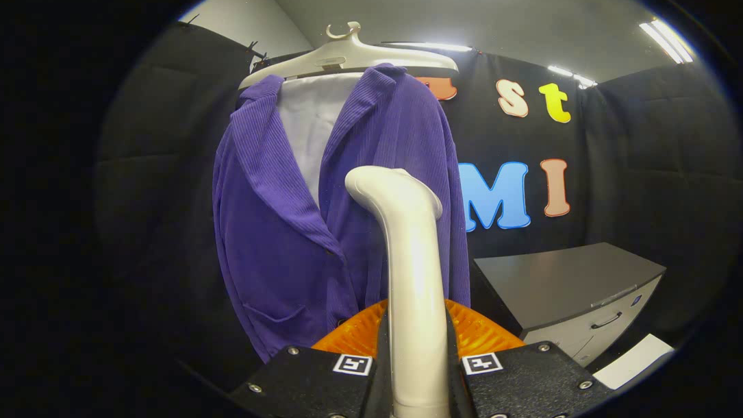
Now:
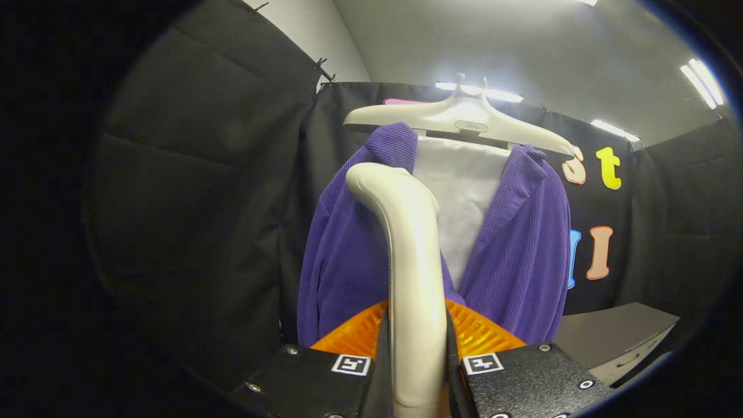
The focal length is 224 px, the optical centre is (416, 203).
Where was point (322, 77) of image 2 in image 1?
[254, 57]
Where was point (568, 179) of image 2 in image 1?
[506, 111]
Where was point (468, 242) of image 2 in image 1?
[320, 158]
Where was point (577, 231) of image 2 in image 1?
[522, 163]
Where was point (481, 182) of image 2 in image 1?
[336, 104]
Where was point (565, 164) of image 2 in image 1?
[502, 99]
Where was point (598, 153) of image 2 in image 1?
[541, 89]
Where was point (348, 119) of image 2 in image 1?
[242, 85]
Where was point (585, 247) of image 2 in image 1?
[536, 181]
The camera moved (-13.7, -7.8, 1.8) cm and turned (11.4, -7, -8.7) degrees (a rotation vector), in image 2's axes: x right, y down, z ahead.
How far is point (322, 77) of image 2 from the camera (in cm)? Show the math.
Match in image 1: (254, 57)
Lens distortion: too large to triangulate
Estimated depth ≈ 94.6 cm
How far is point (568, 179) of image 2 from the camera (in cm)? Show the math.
Match in image 1: (506, 111)
Lens distortion: too large to triangulate
Estimated depth ≈ 85.1 cm
